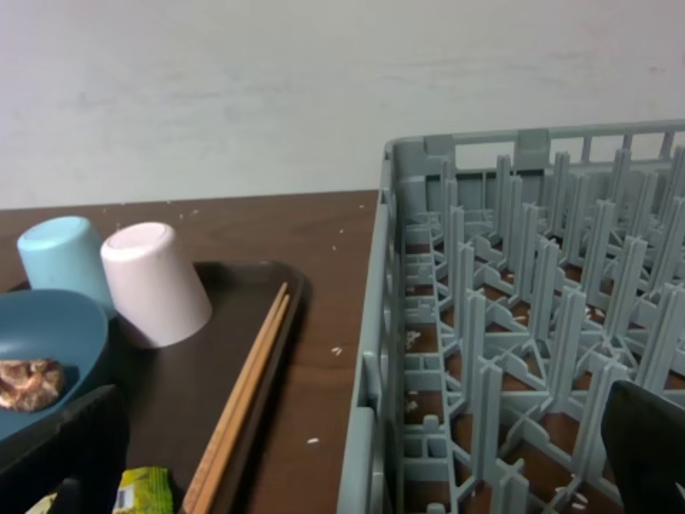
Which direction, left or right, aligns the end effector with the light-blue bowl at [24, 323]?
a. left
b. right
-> a
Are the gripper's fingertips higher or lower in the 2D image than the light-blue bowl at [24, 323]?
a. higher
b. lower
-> b
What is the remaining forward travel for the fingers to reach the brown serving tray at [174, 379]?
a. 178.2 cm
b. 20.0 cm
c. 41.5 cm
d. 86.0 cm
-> b
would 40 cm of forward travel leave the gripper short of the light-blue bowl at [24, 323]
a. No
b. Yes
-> a
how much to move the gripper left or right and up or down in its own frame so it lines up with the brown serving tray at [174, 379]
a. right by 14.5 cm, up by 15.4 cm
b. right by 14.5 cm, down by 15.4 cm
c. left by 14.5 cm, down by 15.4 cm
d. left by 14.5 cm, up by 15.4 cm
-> c
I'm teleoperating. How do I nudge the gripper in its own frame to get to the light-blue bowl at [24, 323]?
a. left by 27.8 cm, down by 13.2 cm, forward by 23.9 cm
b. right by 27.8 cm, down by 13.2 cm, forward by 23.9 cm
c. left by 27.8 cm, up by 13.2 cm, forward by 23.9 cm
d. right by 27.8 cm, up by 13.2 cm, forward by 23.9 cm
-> a
